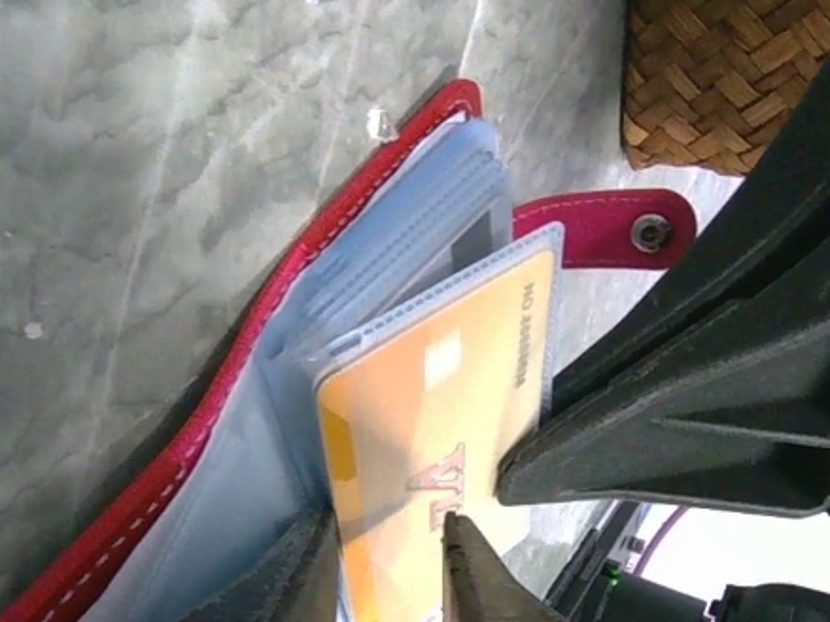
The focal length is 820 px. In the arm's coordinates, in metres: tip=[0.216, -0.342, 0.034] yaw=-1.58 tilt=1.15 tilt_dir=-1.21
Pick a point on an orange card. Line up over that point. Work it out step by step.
Orange card: at (430, 447)
Going straight down, the gripper lands at: (369, 518)
Error right in the picture ≈ 0.014 m
Error up in the picture ≈ 0.009 m
Picture right, in the arm's axes = (cos(yaw), sin(yaw)) = (cos(-1.58), sin(-1.58)) = (-0.009, -1.000)
Picture up, in the arm's axes = (-sin(yaw), cos(yaw)) = (1.000, -0.009)
Move = error right × picture right + error up × picture up = 0.014 × (-0.009, -1.000) + 0.009 × (1.000, -0.009) = (0.009, -0.014) m
Goal = tip + move = (0.216, -0.342) + (0.009, -0.014) = (0.225, -0.356) m
Distance to move = √(0.009² + (-0.014)²) = 0.017 m
Lined up already (within 0.02 m)? 0.017 < 0.02, so yes
